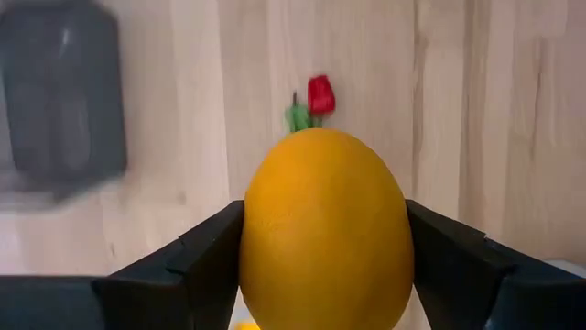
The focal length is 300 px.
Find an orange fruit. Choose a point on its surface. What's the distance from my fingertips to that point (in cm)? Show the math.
Where the fingertips would meet: at (323, 220), depth ≈ 11.0 cm
Orange fruit: at (322, 229), depth ≈ 7.6 cm
Forward = object depth − fingertip depth = 7.6 − 11.0 = -3.4 cm
Right of the fingertips ≈ -0.3 cm
Down from the fingertips ≈ -0.3 cm
Straight-line distance = √(forward² + right² + down²) = √((-3.4)² + (-0.3)² + (-0.3)²) = 3.4 cm
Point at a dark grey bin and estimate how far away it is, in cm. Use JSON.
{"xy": [59, 96], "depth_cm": 30.0}
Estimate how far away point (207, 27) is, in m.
0.288
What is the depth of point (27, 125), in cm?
30.4
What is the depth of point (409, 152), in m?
0.296
